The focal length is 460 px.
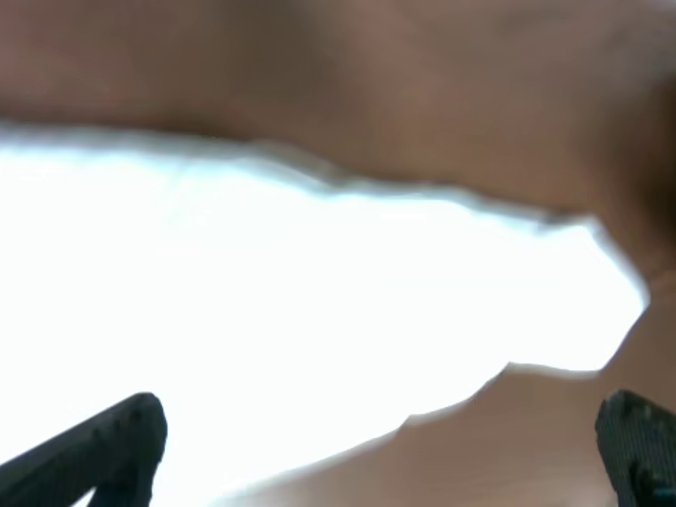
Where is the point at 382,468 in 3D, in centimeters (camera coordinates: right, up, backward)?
(3.3, -15.7, -33.1)

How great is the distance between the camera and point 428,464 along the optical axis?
1.130 ft

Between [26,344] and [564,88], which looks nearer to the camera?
[26,344]

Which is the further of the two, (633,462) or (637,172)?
(637,172)

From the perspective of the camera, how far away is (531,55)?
15.33 inches

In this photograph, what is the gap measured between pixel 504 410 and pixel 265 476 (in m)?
0.20

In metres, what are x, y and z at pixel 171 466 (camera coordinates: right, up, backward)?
(-0.100, -0.129, -0.284)

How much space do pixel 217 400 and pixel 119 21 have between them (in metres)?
0.24

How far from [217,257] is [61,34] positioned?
0.15 m

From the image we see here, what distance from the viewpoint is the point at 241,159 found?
305 millimetres

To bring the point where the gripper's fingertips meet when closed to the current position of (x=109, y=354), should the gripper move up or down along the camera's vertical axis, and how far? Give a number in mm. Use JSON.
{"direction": "down", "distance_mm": 24}

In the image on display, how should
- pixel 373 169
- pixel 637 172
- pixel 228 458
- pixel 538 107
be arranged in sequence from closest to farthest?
pixel 228 458 → pixel 373 169 → pixel 538 107 → pixel 637 172

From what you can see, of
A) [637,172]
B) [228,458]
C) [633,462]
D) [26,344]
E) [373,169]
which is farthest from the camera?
[637,172]

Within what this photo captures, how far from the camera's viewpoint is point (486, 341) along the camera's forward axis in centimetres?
36.4

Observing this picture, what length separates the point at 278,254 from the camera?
0.31 meters

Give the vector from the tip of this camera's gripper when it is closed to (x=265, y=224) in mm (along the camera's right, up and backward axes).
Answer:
(-55, 53, -213)

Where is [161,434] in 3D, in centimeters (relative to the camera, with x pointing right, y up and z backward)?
(-3.7, -3.8, -9.9)

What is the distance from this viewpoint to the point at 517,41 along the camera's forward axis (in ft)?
1.26

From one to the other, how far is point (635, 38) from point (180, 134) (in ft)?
1.48

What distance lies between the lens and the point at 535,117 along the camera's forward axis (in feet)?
1.28

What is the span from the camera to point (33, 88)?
0.881 feet

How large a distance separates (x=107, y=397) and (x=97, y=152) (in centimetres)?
14.1

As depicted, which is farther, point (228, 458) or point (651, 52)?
point (651, 52)

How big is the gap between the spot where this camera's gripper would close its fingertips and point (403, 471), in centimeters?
27.7

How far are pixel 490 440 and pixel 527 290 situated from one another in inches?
5.05

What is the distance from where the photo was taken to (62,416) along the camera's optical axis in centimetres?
26.8

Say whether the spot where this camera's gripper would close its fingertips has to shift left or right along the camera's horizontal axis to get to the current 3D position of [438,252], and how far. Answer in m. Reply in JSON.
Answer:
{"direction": "right", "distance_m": 0.070}
